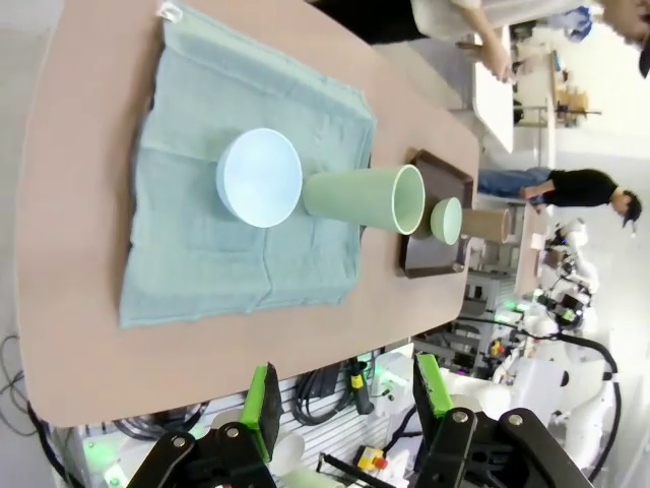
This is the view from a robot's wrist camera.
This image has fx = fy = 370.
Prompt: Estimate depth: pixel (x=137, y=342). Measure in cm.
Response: 38.5 cm

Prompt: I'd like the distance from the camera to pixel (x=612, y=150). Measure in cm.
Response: 301.0 cm

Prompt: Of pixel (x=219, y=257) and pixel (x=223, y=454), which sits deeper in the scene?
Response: Pixel (x=219, y=257)

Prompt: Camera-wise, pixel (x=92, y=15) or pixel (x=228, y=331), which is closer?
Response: Pixel (x=92, y=15)

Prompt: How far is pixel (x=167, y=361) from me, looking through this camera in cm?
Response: 42.3 cm

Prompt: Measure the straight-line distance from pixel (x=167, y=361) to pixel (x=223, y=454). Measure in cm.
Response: 38.3 cm

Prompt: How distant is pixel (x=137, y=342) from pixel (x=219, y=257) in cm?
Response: 14.6 cm

